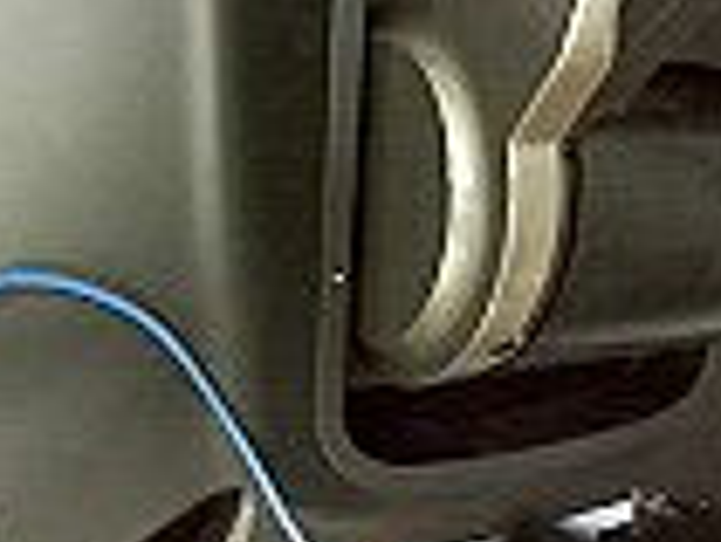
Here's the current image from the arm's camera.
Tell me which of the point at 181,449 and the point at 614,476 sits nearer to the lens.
The point at 181,449.
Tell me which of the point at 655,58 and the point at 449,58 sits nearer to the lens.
The point at 655,58.
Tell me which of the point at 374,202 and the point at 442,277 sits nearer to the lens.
The point at 442,277.
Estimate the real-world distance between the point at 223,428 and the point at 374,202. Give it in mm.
Around 98 mm.
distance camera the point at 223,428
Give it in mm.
Around 220 mm.
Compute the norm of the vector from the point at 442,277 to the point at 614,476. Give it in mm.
Around 211 mm.
